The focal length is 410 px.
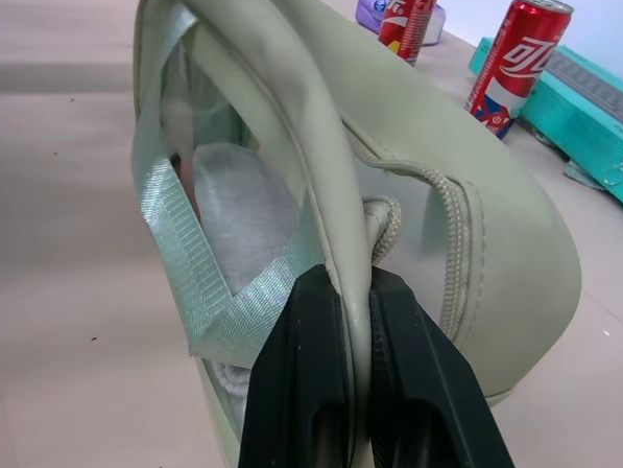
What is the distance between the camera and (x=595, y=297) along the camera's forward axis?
30.6cm

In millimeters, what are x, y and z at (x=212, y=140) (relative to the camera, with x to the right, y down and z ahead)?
(-46, -44, 192)

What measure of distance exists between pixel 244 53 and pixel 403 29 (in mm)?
431

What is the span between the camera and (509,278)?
3.40 inches

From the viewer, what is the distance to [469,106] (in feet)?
1.436

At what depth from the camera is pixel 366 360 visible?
0.234 feet

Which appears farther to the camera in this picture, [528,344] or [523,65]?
[523,65]

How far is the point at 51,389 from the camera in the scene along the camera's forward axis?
18.9 cm

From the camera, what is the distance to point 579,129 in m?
0.431

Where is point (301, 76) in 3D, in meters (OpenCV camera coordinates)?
(-0.003, -0.038, 0.099)

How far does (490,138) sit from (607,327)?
0.257 meters

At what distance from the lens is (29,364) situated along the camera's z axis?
195 millimetres

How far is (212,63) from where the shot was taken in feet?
0.436

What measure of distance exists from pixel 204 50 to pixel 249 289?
8.1 centimetres

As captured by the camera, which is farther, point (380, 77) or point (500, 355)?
point (380, 77)

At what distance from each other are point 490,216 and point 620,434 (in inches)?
8.91

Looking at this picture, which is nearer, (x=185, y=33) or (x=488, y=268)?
(x=488, y=268)
